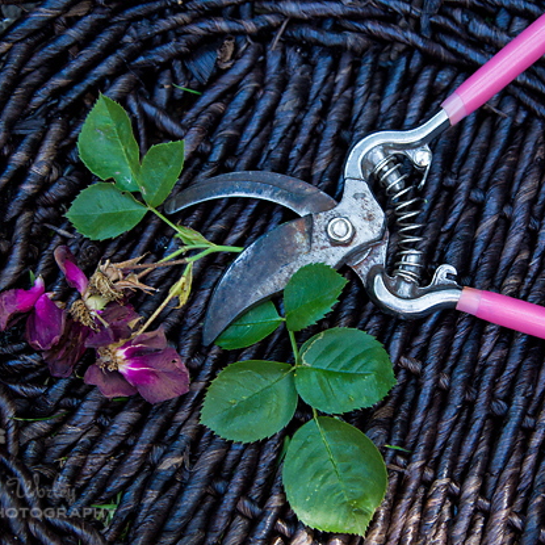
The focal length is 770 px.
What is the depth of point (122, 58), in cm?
31.3
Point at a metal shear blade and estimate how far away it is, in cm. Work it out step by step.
Pixel: (288, 239)
Edge pixels: (209, 300), (380, 210)
Size in pixels = sqrt((380 - 209)^2 + (300 - 210)^2) = 193 px
Real size ≈ 7.3 cm
Distance = focal length * real size / size in pixels = 770 * 7.3 / 193 = 29.1 cm
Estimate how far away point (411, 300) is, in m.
0.291
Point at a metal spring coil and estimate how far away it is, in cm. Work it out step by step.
Pixel: (402, 218)
Edge pixels: (390, 155), (416, 284)
Size in pixels = sqrt((416 - 390)^2 + (284 - 155)^2) = 132 px
Real size ≈ 5.2 cm
Distance = focal length * real size / size in pixels = 770 * 5.2 / 132 = 30.3 cm
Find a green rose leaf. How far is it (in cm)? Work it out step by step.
Pixel: (334, 477)
Edge pixels: (315, 419), (353, 533)
Size in pixels = sqrt((353 - 315)^2 + (533 - 419)^2) = 120 px
Real size ≈ 4.2 cm
Distance = focal length * real size / size in pixels = 770 * 4.2 / 120 = 26.9 cm
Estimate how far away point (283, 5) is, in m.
0.320
